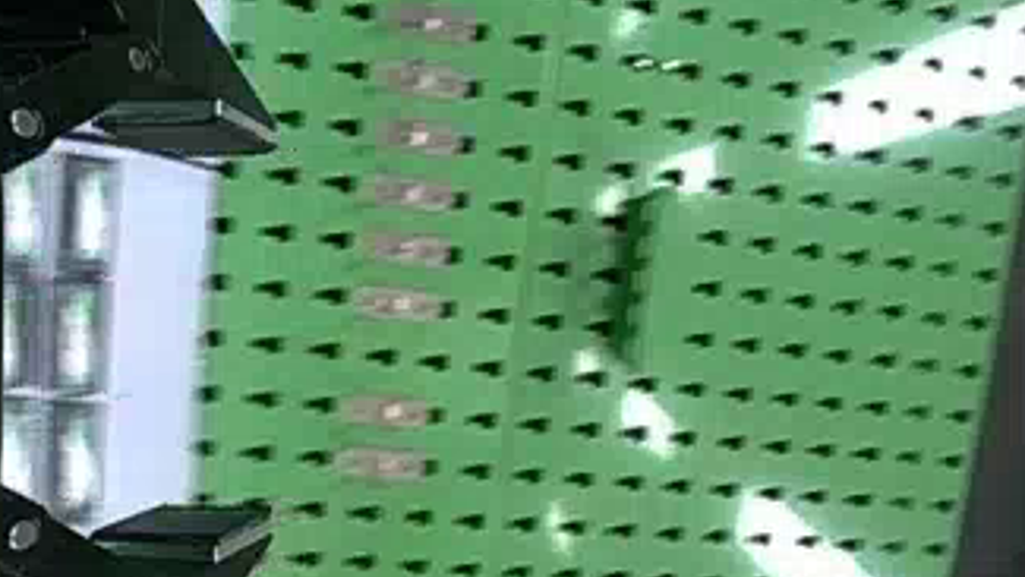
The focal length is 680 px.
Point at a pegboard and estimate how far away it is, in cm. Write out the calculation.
Location: (607, 282)
Edges: (209, 324), (991, 324)
Span in pixels = 991 - 209 = 782 px
Physical span: about 77.0 cm
Distance = focal length * physical span / span in pixels = 680 * 77.0 / 782 = 67.0 cm
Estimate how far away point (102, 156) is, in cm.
43.1
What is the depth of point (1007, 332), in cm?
78.4
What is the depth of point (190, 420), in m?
0.590
